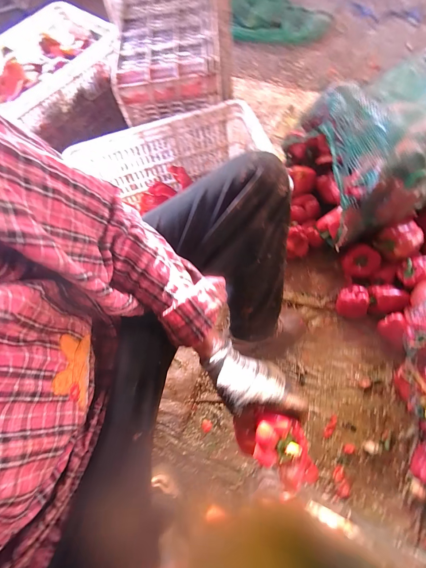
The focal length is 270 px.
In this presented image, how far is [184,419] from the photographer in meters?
0.711

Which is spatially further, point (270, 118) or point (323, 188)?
point (270, 118)

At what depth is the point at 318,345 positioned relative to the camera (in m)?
0.763

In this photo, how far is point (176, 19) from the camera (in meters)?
0.862

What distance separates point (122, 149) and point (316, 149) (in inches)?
24.63

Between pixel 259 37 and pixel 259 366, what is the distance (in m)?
1.782

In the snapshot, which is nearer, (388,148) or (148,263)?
(148,263)

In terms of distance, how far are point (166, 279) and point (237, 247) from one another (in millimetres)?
129

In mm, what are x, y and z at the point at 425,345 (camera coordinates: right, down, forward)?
(498, 149, 613)

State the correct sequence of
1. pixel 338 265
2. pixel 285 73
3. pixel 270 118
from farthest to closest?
1. pixel 285 73
2. pixel 270 118
3. pixel 338 265

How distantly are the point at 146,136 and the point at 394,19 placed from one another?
1650mm

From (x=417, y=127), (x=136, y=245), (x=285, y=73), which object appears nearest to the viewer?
(x=136, y=245)

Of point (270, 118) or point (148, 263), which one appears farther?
point (270, 118)

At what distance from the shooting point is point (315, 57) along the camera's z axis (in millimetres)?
1419

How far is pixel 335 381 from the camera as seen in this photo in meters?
0.722

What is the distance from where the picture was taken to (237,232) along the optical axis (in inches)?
15.68

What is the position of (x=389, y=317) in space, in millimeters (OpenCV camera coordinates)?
(482, 96, 722)

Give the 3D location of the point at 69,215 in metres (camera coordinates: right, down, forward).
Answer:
(-0.124, -0.057, 0.237)

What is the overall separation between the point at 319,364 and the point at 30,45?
5.077 feet

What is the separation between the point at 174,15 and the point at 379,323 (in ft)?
3.557

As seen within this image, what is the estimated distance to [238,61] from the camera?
1419 millimetres

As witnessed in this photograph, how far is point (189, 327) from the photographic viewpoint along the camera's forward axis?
13.28 inches

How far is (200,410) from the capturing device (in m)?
0.718
